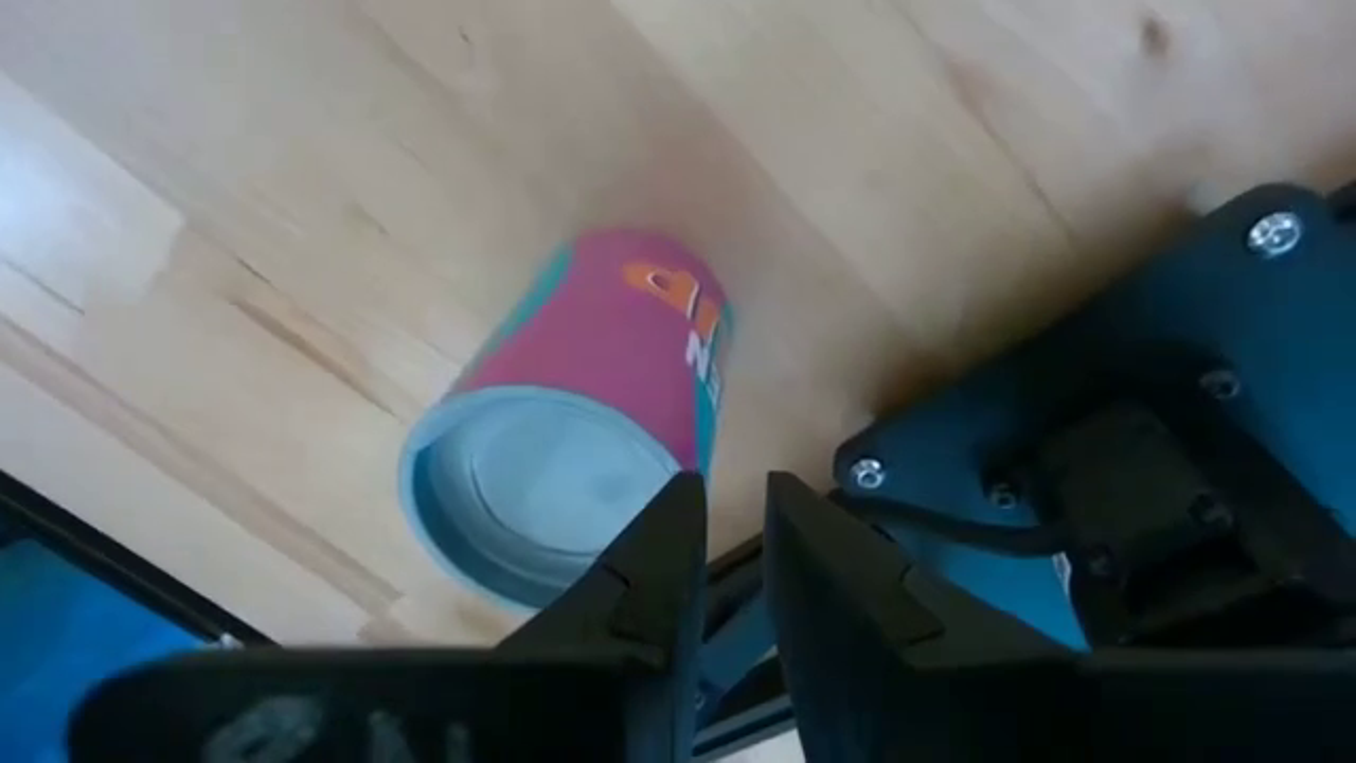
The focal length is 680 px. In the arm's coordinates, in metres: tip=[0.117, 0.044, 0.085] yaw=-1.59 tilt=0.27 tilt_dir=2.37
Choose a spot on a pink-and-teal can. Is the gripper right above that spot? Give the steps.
Pink-and-teal can: at (566, 414)
Going straight down, the gripper lands at: (777, 260)
Offset right in the image ≈ -0.035 m
Offset up in the image ≈ -0.002 m
Image right, in the arm's axes = (cos(yaw), sin(yaw)) = (cos(-1.59), sin(-1.59)) = (-0.019, -1.000)
Image up, in the arm's axes = (-sin(yaw), cos(yaw)) = (1.000, -0.019)
Move = offset right × image right + offset up × image up = -0.035 × (-0.019, -1.000) + (-0.002) × (1.000, -0.019) = (-0.001, 0.035) m
Target = tip + move = (0.117, 0.044) + (-0.001, 0.035) = (0.116, 0.079) m
Length of the move = √((-0.001)² + 0.035²) = 0.035 m
Lined up (within 0.02 m)? 0.035 ≥ 0.02, so no
